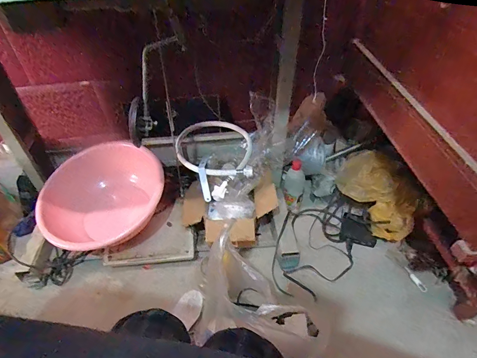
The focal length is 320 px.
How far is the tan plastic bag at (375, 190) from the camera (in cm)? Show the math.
Edges: (351, 154), (411, 232)
Physical size ≈ 29.1 cm
Apparent size = √((411 - 351)² + (232 - 154)²) = 98 px
Distance from the camera = focal length × physical size / apparent size = 320 × 29.1 / 98 = 95.0 cm
